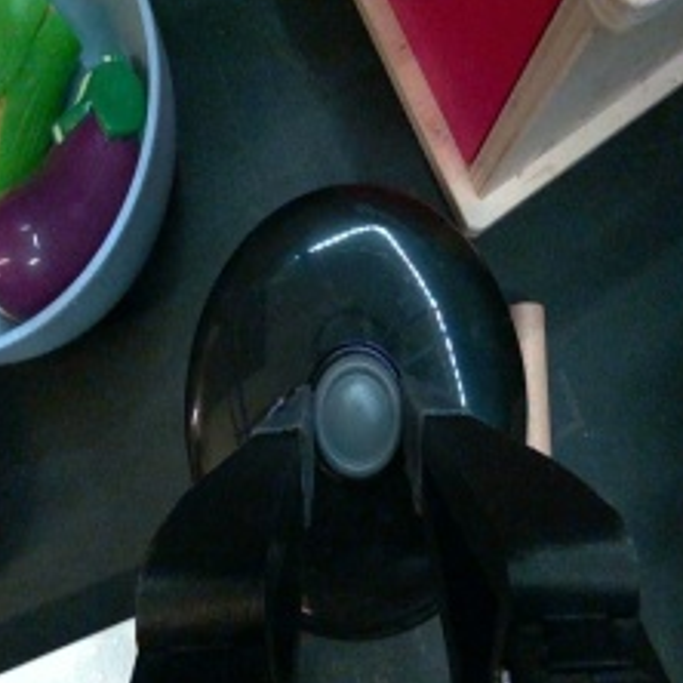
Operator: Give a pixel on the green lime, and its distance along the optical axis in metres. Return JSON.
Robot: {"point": null, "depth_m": null}
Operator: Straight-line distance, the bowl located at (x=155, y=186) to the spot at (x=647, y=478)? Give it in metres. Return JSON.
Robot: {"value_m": 0.199}
